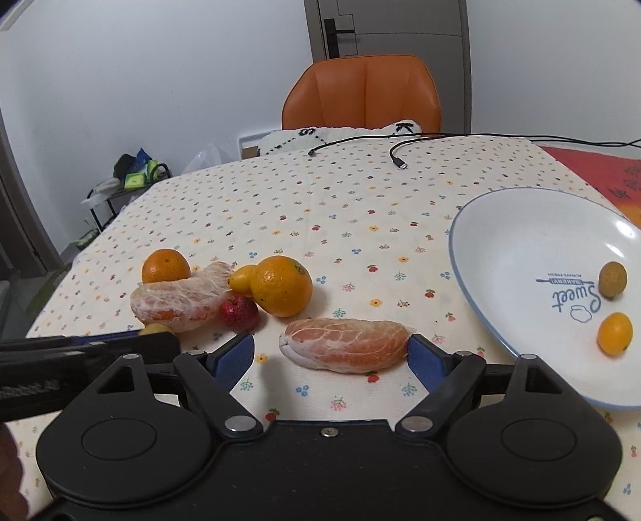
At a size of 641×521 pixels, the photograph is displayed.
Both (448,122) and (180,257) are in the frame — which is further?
(448,122)

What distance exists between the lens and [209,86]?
1.414 meters

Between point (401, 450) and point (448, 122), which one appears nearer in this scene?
point (401, 450)

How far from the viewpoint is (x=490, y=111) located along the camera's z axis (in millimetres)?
1227

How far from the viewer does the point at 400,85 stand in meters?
0.721

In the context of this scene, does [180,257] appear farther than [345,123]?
No

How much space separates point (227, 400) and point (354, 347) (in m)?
0.088

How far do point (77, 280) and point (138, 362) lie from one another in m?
0.312

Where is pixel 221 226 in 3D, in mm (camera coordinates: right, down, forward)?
(-105, -36, 307)

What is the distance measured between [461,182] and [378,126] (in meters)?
0.585

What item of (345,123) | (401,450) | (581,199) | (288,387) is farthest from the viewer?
(345,123)

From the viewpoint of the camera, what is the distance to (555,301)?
6.07 inches

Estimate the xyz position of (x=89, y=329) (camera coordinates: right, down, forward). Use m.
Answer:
(-0.210, 0.061, 0.207)

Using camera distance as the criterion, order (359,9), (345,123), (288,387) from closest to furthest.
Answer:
(288,387)
(345,123)
(359,9)

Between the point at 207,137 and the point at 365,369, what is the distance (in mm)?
1797

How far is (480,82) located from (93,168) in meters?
2.547

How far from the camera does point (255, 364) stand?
167 mm

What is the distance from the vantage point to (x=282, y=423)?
57 millimetres

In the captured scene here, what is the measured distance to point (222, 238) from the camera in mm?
287

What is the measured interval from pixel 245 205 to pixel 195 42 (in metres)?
1.589

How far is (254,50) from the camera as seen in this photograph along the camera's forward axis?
51.41 inches

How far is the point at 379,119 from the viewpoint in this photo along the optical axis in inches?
31.55

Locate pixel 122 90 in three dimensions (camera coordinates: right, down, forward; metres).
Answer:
(-1.250, -1.065, 1.348)
